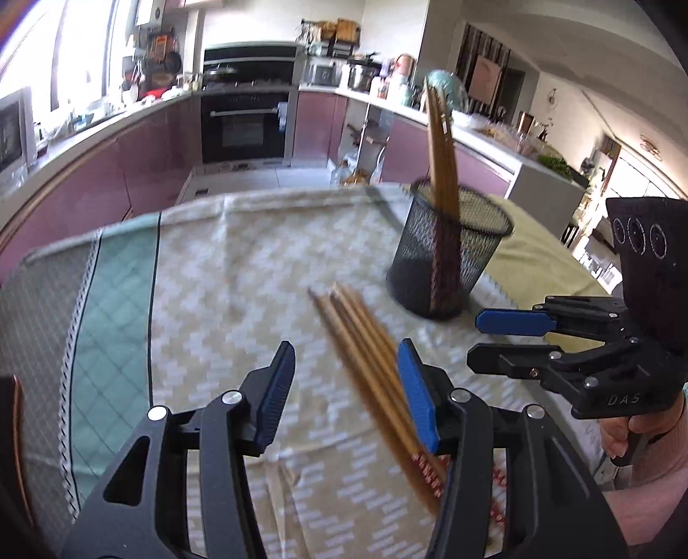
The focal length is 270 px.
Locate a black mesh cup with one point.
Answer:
(447, 262)

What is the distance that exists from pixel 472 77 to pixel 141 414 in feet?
13.298

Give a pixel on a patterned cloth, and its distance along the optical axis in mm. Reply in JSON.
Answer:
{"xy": [241, 275], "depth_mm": 225}

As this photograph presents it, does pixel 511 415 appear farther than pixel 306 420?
No

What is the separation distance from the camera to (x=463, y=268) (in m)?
0.186

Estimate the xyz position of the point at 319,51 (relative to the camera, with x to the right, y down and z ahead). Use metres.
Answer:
(-0.260, -2.232, 1.884)

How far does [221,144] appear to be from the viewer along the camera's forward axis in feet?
6.225

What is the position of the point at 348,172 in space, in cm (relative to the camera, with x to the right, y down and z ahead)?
(2.2, -71.3, 168.7)

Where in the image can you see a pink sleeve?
[653, 500]

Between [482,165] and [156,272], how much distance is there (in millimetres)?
915

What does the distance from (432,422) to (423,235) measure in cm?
14.6

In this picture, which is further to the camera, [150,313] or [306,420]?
[150,313]

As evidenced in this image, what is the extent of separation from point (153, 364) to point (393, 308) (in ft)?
0.659

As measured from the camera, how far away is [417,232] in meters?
0.194

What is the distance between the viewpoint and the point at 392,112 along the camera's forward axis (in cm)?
126.3

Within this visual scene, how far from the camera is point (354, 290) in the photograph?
23.6cm

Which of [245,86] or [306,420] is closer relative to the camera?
[306,420]

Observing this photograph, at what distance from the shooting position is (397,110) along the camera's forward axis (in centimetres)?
112.0

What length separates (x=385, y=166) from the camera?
1401 mm

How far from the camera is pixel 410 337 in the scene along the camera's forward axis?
0.207m
